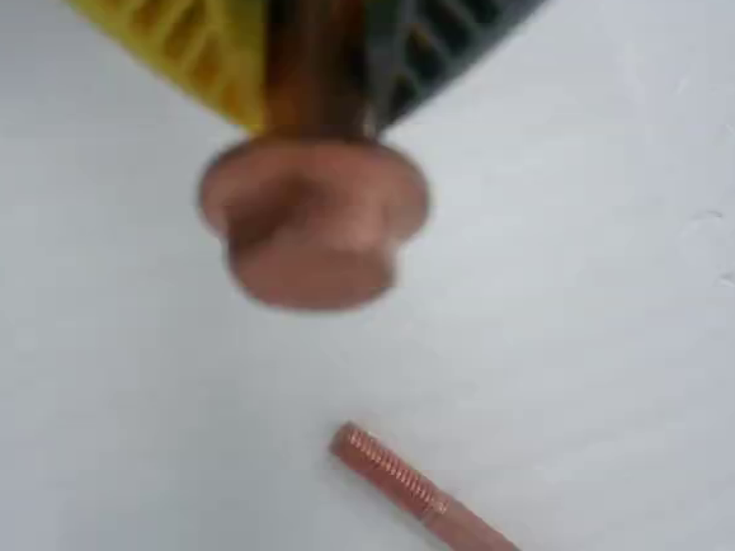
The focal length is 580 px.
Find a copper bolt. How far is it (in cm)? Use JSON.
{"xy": [392, 484], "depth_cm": 25.7}
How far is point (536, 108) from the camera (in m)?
0.275
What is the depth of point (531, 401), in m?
0.255
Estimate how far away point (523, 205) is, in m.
0.269
